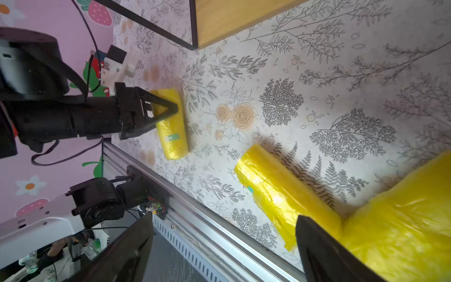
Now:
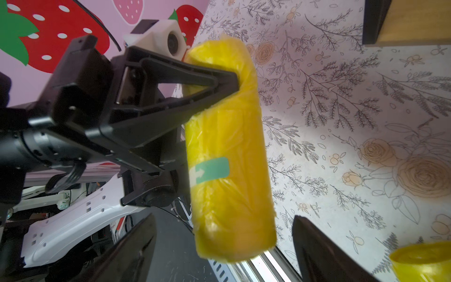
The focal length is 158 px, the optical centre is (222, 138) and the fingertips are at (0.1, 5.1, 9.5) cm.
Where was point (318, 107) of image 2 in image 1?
[191, 97]
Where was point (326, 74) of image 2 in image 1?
[188, 74]
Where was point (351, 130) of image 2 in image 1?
[209, 104]
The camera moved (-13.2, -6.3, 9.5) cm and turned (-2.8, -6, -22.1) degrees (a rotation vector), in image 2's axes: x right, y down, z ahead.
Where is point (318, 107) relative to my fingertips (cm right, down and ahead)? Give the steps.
Same point in image 1: (191, 97)
Lens distortion: small
Corrected for the turn = (191, 97) rotated by (2.8, 6, 22.1) degrees = (226, 84)
Parallax in x = 226 - 318 = -92 px
Pixels from centre = 226 - 222 = 4 px
Depth = (focal length × move right - pixels from centre × move ahead) / parallax = (158 × (-13.2) - 4 × 9.5) / (-92) = (-2085.6 - 38) / (-92) = -2123.6 / (-92) = 23.1 cm
Right of the camera ≈ 14.0 cm
Down from the camera ≈ -4.2 cm
Offset = (right, down, depth) - fingertips = (14.0, -4.2, 23.1) - (0.1, 5.1, 9.5) = (13.9, -9.3, 13.6) cm
Between the fingers? no
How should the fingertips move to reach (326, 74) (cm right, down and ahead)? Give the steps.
Same point in image 1: (188, 74)
Lens distortion: small
Corrected for the turn = (188, 74) rotated by (2.8, 6, 22.1) degrees = (232, 60)
Parallax in x = 232 - 326 = -94 px
Pixels from centre = 232 - 222 = 10 px
Depth = (focal length × move right - pixels from centre × move ahead) / parallax = (158 × (-13.2) - 10 × 9.5) / (-94) = (-2085.6 - 95) / (-94) = -2180.6 / (-94) = 23.2 cm
Right of the camera ≈ 15.3 cm
Down from the camera ≈ -8.8 cm
Offset = (right, down, depth) - fingertips = (15.3, -8.8, 23.2) - (0.1, 5.1, 9.5) = (15.2, -13.9, 13.7) cm
Between the fingers? no
